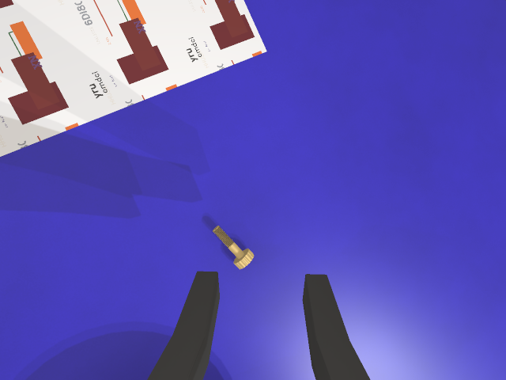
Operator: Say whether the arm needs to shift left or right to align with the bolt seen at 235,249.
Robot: left
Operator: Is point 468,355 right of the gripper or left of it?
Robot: right
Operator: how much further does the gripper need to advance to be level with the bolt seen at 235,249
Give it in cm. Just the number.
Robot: 4
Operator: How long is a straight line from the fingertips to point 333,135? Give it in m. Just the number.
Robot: 0.11
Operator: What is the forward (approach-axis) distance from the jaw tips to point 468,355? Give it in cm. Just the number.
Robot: 5
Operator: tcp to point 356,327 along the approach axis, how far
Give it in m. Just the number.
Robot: 0.04
